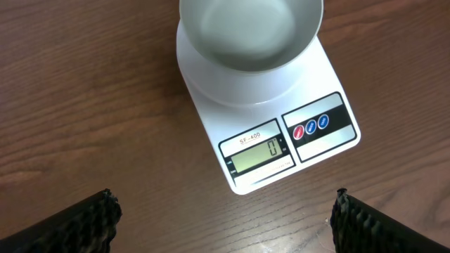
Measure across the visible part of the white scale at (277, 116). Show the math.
True size ≈ 15.1 cm
Opposite edges: (199, 114), (328, 59)
Apparent size = sqrt((328 - 199)^2 + (114 - 59)^2) = 140 px
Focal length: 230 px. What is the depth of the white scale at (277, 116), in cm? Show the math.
Distance from the camera = focal length * true size / apparent size = 230 * 15.1 / 140 = 24.8 cm
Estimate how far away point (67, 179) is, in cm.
26.3
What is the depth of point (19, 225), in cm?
25.9
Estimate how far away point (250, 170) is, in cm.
24.2
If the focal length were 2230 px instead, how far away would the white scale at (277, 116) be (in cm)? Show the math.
Distance from the camera = focal length * true size / apparent size = 2230 * 15.1 / 140 = 240.5 cm
